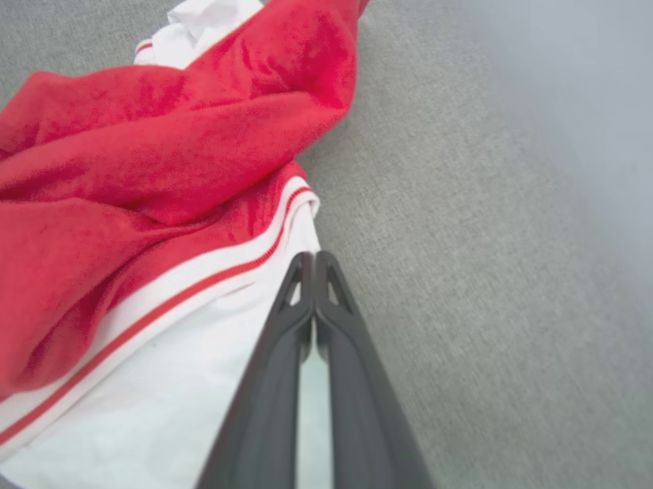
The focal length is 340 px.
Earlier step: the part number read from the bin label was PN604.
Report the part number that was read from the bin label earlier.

The part number read from the bin label was PN604.

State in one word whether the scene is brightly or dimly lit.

Brightly

Taking 6 centimetres as the threshold, is the point at column 20, row 465 beyond it from the camera?

yep

Camera distance of the garment at column 98, row 224? No need to be exact. Write numbers in words.

eleven centimetres

Looking at this photo, what's the depth of the point at column 614, row 27? No need to be exact. Write numbers in words.

twenty-eight centimetres

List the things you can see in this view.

A crumpled red and white cloth item, a dark two-fingered gripper and a grey textured surface are in view.

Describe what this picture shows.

A dark gripper with its fingertips together is over the edge of a rumpled red and white piece of fabric with striped trim, on a grey surface.

Need depth of the point at column 22, row 167 from the camera. No need to be exact. Write numbers in words.

ten centimetres

